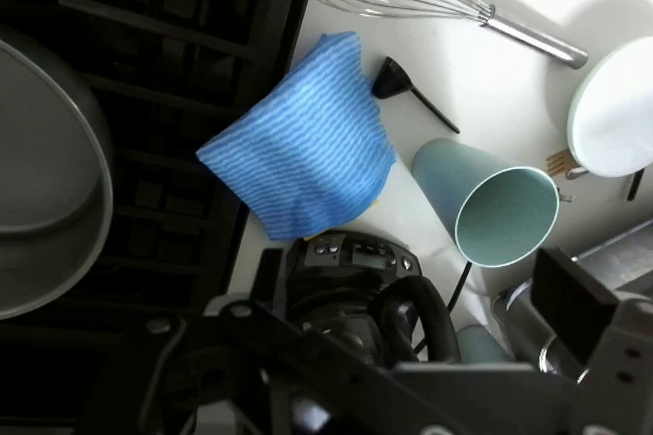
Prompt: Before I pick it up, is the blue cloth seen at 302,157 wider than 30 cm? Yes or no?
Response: no

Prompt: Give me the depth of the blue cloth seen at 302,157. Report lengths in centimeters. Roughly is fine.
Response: 37 cm

